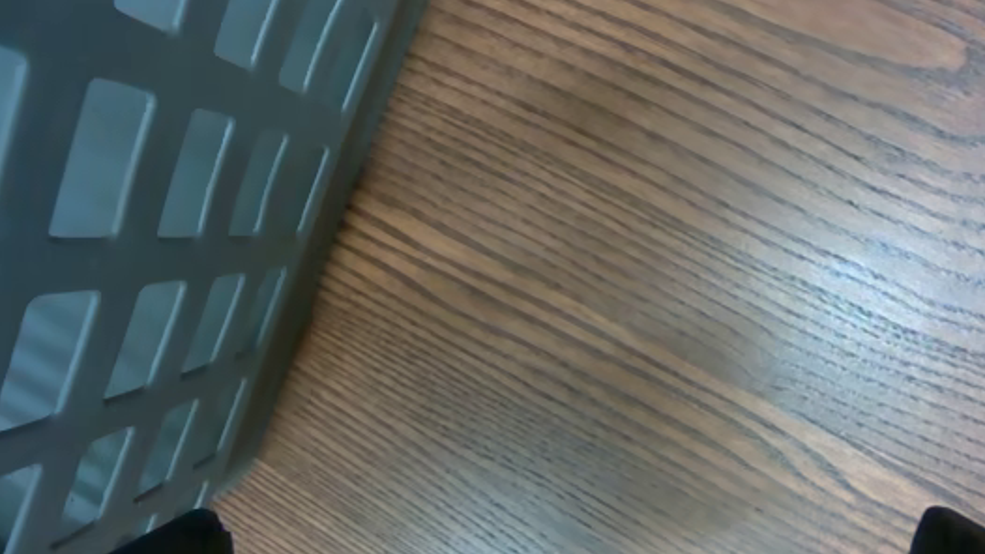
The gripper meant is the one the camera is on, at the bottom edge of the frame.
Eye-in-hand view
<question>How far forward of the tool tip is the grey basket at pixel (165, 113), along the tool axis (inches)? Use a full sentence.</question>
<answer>The fingertips would draw even with the grey basket at pixel (165, 113) after a forward move of 2.3 inches.</answer>
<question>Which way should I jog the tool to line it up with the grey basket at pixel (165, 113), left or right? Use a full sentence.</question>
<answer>Horizontally, the grey basket at pixel (165, 113) is offset from the gripper to the left.</answer>
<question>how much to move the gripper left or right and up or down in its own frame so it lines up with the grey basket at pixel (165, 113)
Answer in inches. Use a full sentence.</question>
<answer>The gripper should go 3.1 inches to the left and 2.3 inches up.</answer>
